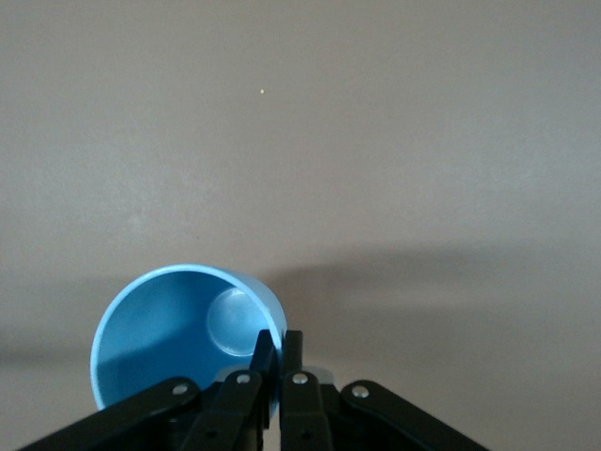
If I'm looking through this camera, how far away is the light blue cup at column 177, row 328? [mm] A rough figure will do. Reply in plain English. Depth: 192 millimetres.
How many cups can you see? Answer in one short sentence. I can see one cup.
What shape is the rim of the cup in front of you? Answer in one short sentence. The rim of the cup is round.
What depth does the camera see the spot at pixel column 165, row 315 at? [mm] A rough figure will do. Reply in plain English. 184 millimetres or so.
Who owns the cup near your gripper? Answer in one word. Unknown
